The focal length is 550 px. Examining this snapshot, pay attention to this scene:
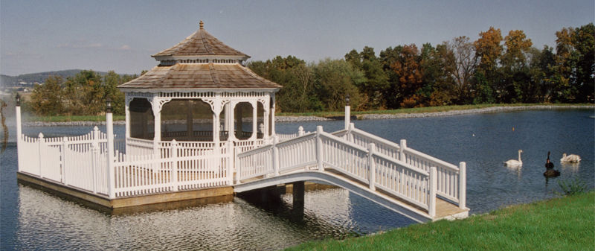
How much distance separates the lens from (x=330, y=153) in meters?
14.0

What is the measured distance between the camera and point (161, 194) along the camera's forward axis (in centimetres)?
1592

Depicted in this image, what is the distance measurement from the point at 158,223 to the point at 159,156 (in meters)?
3.06

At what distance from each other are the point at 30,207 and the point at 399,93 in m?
60.0

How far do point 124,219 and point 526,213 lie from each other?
32.5 feet

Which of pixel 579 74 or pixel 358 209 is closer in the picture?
pixel 358 209

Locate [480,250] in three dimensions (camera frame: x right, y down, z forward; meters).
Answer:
(2.99, 2.05, 8.96)

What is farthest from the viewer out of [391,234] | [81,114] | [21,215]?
[81,114]

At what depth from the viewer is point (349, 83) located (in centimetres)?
6066

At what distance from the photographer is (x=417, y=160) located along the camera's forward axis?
1416 centimetres

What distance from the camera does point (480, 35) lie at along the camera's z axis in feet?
236

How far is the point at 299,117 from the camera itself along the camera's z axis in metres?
53.1

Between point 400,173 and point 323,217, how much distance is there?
12.2 ft

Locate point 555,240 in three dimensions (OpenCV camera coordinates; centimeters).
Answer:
(439, 195, 931)

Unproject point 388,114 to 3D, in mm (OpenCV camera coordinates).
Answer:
(9820, -1202, 58938)

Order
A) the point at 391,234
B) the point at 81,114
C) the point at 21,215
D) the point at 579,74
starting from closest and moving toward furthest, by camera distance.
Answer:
the point at 391,234
the point at 21,215
the point at 81,114
the point at 579,74

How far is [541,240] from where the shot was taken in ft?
30.4

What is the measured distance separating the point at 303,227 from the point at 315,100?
148 ft

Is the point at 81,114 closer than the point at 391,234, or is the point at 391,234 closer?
the point at 391,234

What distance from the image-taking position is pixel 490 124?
156ft

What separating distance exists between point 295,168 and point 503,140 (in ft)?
79.0

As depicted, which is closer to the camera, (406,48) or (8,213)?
(8,213)

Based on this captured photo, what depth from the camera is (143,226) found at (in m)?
14.0
